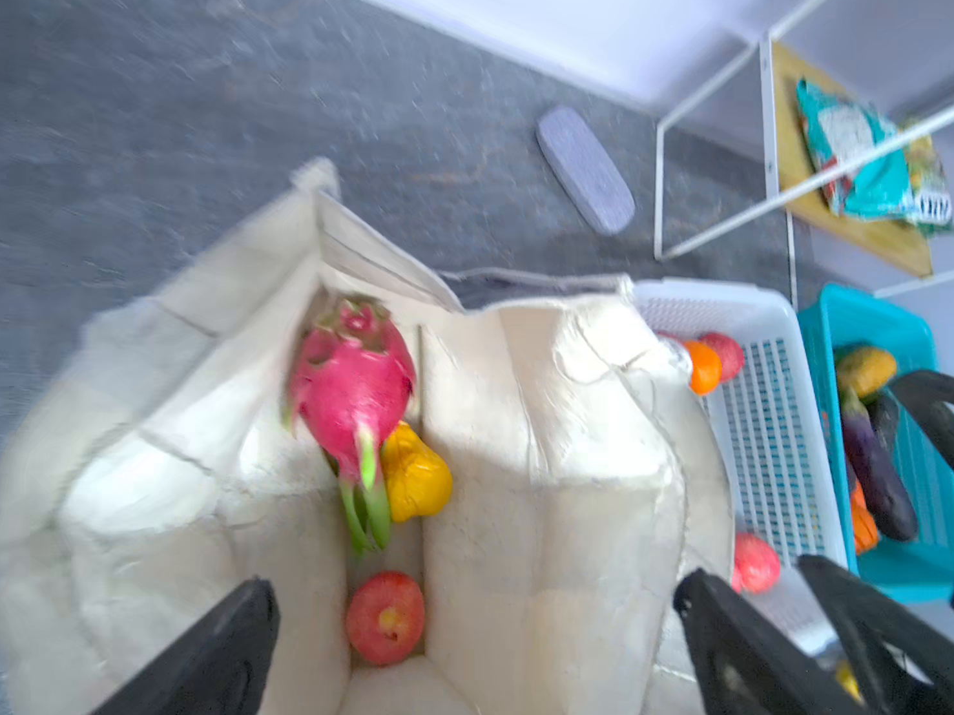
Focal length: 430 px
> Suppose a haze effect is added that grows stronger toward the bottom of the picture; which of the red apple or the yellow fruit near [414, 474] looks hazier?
the red apple
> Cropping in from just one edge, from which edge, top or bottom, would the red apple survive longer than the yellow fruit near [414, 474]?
top
